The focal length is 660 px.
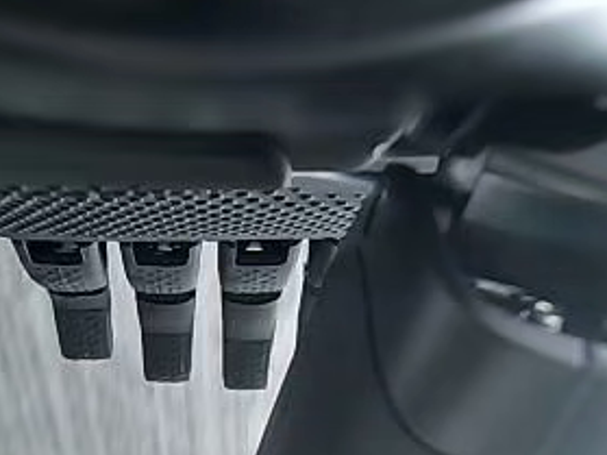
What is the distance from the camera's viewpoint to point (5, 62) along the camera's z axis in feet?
0.173

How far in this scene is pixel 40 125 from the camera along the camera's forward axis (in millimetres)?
57

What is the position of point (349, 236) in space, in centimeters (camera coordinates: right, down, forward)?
(0.5, 0.1, 7.0)

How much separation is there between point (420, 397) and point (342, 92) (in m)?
0.027

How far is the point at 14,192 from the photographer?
3.16 inches

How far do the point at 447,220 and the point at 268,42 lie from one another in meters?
0.021

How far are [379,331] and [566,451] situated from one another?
0.063 ft

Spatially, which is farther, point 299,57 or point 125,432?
point 125,432

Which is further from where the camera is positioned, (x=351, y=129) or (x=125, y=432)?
(x=125, y=432)

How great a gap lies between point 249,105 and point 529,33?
2.1cm

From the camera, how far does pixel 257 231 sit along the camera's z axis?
0.103m

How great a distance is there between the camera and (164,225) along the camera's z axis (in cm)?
9.8

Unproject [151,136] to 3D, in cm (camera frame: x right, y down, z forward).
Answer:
(-1.3, -0.8, 5.8)

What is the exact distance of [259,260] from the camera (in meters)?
0.150

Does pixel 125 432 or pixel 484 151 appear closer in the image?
pixel 484 151

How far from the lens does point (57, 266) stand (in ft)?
0.448

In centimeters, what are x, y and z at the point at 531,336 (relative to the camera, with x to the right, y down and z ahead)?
(1.9, 0.9, 5.7)

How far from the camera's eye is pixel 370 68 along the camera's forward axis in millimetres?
54

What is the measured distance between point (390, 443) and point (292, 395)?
0.53 inches

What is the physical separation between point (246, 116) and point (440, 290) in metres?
0.022

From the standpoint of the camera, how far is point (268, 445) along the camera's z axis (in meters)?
0.072
